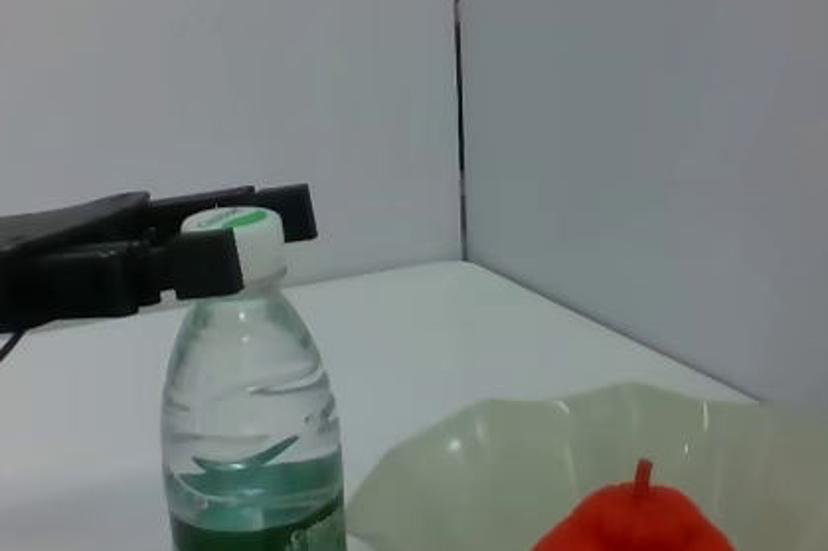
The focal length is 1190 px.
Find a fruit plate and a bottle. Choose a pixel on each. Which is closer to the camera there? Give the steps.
Fruit plate: pixel (461, 500), depth ≈ 50.8 cm
Bottle: pixel (249, 431), depth ≈ 38.8 cm
Comparison: 38.8 < 50.8
Closer: bottle
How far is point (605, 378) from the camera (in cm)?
70.9
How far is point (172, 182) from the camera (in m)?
0.842
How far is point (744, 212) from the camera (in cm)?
65.4
